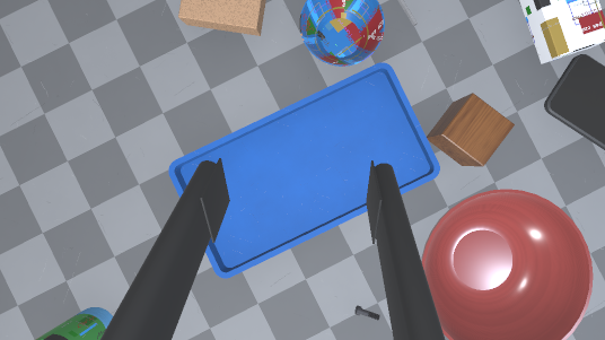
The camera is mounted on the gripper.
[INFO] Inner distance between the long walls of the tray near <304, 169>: 0.12 meters
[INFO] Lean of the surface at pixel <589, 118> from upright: 90°
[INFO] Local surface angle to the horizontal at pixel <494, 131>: 0°
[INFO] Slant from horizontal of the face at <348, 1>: 58°
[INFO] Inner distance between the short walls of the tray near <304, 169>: 0.25 meters
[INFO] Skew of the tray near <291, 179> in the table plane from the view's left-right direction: 26°
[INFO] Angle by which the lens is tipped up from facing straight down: 5°
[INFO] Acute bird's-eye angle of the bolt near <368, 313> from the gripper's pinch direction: 18°
